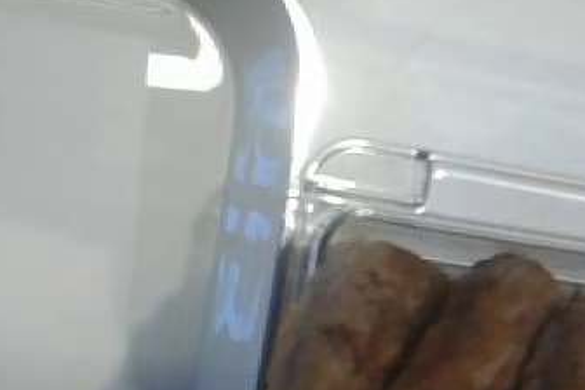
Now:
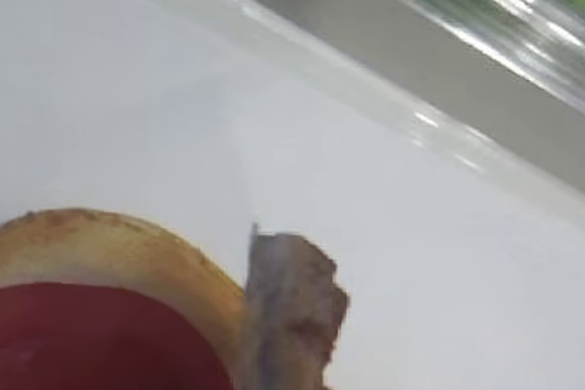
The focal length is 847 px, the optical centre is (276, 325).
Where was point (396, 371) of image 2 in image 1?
out of view
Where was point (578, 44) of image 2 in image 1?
out of view
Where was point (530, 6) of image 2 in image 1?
out of view
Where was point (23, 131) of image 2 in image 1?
out of view
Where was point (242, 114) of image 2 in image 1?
out of view
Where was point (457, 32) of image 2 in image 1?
out of view
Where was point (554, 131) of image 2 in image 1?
out of view
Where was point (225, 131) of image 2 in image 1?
out of view
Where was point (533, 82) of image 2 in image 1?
out of view
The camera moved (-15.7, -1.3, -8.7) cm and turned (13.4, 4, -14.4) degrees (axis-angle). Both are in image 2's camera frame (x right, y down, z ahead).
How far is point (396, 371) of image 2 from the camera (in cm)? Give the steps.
Same point in image 1: out of view, so can't triangulate
Estimated depth ≈ 23.9 cm
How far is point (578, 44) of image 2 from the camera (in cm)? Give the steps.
Same point in image 1: out of view, so can't triangulate
Estimated depth ≈ 21.4 cm
